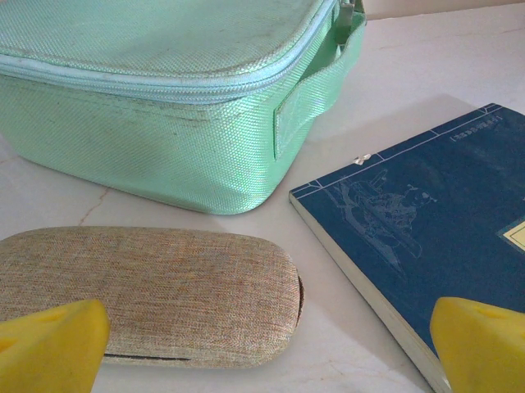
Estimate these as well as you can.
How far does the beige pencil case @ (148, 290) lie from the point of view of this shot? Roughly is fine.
The depth is 15 centimeters.
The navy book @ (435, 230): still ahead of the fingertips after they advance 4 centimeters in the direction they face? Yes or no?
Yes.
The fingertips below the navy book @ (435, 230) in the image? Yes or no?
Yes.
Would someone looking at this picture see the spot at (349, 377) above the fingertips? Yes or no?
No.
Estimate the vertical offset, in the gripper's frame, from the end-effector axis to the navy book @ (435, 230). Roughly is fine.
Shift 2 centimeters down.
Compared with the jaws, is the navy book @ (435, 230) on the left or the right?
It's right for the navy book @ (435, 230).
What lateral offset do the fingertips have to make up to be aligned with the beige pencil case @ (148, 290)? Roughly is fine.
I'd say 6 centimeters left.
